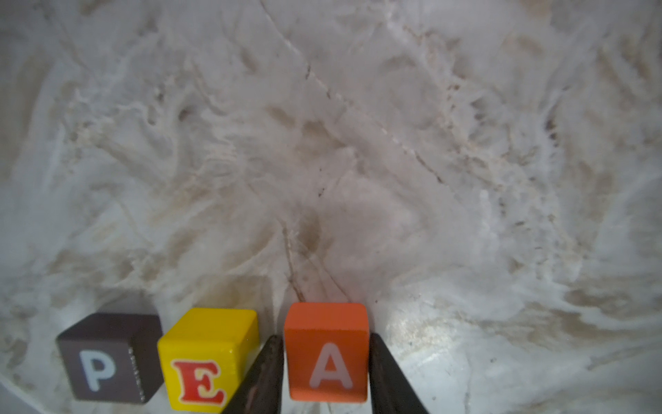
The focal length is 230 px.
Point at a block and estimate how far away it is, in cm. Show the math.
Location: (328, 352)
Endpoints: (286, 351), (368, 353)
Apparent span = sqrt((368 - 286)**2 + (353 - 351)**2) = 82 px
Actual span ~ 2.9 cm
Distance from the camera = focal length * actual span / apparent span = 230 * 2.9 / 82 = 8.1 cm
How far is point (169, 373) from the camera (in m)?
0.081
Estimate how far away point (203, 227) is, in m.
0.089
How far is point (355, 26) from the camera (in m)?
0.071
